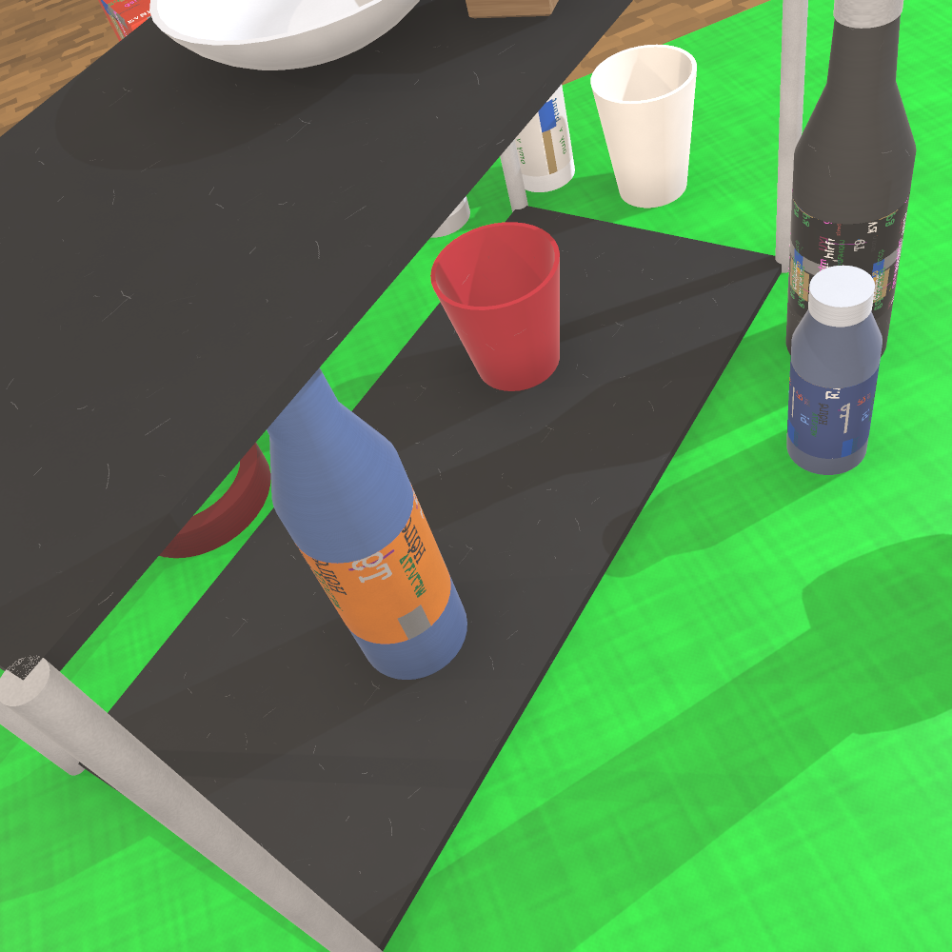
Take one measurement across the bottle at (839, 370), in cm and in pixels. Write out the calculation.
Real span ~ 4.3 cm
Opposite edges: (790, 364), (877, 375)
Span in the image = sqrt((877 - 790)**2 + (375 - 364)**2) = 88 px
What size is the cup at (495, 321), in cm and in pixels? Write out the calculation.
Real span ~ 10.3 cm
Opposite edges: (495, 224), (495, 387)
Span in the image = 387 - 224 = 163 px
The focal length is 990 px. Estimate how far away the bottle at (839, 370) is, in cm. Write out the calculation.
Depth = focal length * real span / span in the image = 990 * 4.3 / 88 = 48.4 cm
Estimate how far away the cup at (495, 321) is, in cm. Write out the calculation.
Depth = focal length * real span / span in the image = 990 * 10.3 / 163 = 62.6 cm
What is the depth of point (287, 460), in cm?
40.8
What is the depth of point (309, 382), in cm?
38.4
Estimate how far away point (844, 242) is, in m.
0.528
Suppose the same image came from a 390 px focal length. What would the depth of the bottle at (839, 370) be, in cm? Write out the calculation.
Depth = focal length * real span / span in the image = 390 * 4.3 / 88 = 19.1 cm
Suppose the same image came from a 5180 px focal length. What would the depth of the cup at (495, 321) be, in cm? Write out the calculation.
Depth = focal length * real span / span in the image = 5180 * 10.3 / 163 = 327.3 cm
